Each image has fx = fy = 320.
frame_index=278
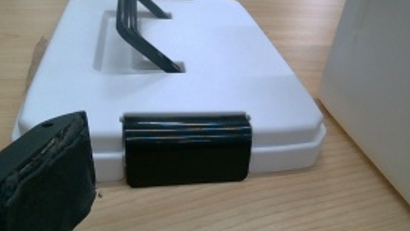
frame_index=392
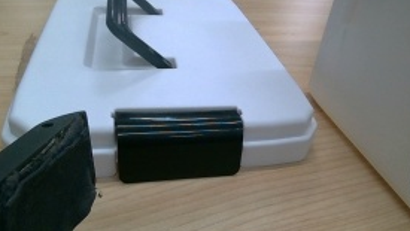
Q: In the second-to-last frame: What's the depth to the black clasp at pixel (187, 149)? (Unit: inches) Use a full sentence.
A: Along the camera's viewing axis, the black clasp at pixel (187, 149) is 6.6 inches out.
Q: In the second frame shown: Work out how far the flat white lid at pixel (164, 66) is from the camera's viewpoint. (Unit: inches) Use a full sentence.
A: The camera is separated from the flat white lid at pixel (164, 66) by 8.5 inches.
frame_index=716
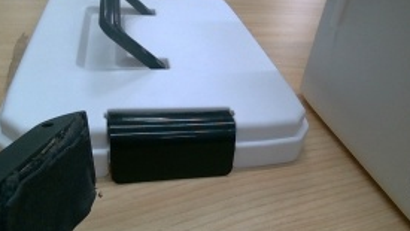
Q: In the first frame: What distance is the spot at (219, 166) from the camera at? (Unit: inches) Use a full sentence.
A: Along the camera's viewing axis, the spot at (219, 166) is 6.9 inches out.
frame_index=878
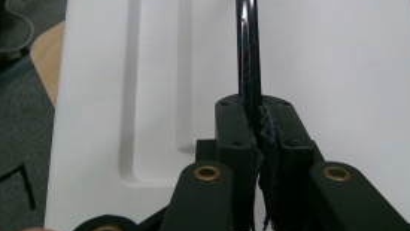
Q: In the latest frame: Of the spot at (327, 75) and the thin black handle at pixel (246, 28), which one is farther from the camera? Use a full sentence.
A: When the thin black handle at pixel (246, 28) and the spot at (327, 75) are compared by camera distance, the farther is the spot at (327, 75).
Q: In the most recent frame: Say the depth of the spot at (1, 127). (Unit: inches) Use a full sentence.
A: In camera coordinates, the spot at (1, 127) has a depth of 46.8 inches.
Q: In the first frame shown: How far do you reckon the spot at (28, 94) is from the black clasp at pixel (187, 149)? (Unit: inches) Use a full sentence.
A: Measured point to point, the spot at (28, 94) and the black clasp at pixel (187, 149) are 3.6 inches apart.
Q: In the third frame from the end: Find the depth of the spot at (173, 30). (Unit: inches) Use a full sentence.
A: By my estimate, the spot at (173, 30) is 10.4 inches from the camera.
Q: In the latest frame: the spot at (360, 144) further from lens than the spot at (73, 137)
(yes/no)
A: no
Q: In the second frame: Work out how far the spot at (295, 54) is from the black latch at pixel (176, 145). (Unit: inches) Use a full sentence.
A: The real-world distance between the spot at (295, 54) and the black latch at pixel (176, 145) is approximately 8.0 inches.
